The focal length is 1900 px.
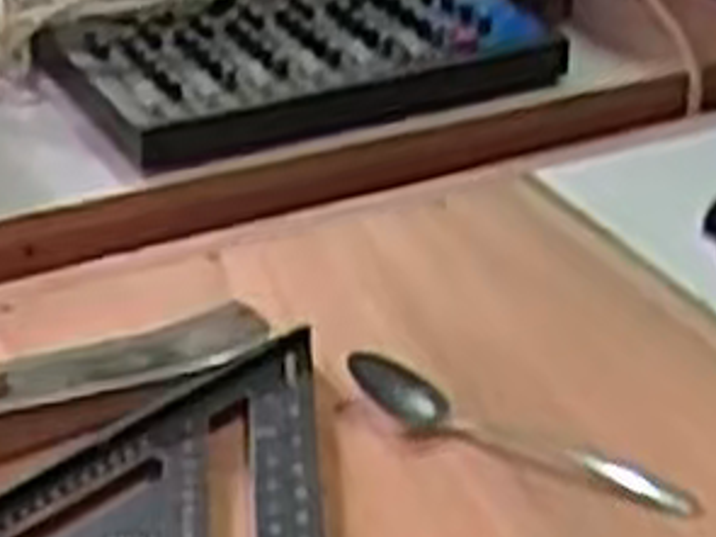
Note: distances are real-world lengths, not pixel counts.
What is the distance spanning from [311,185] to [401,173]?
0.069m

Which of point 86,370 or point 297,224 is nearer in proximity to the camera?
point 86,370

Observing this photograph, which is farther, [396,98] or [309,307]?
[396,98]

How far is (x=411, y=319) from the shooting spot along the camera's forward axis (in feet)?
3.496

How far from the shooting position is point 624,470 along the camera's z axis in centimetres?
98.9

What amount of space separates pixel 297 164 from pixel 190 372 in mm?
302

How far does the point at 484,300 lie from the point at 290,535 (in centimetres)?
22.6

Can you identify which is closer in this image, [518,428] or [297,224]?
[518,428]

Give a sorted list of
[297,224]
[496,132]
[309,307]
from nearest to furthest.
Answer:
[309,307]
[297,224]
[496,132]

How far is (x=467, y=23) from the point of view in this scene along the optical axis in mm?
1375

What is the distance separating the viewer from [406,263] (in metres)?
1.115

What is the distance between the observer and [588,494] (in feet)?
3.203

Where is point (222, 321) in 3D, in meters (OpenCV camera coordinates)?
(-0.076, 0.030, 1.060)

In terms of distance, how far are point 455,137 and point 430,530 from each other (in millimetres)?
468

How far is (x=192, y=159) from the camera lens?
1273 millimetres

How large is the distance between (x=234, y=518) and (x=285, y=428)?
0.088 metres

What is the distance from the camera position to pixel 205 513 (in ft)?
3.019

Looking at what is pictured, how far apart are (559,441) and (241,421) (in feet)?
0.553

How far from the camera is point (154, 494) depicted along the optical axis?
0.938 metres

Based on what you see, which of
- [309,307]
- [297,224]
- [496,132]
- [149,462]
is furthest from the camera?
[496,132]

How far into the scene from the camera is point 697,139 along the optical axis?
1.329 meters

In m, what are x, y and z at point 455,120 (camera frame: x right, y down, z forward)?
(0.067, -0.103, 1.342)

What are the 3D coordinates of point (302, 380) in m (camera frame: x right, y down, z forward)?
(-0.030, 0.060, 1.028)
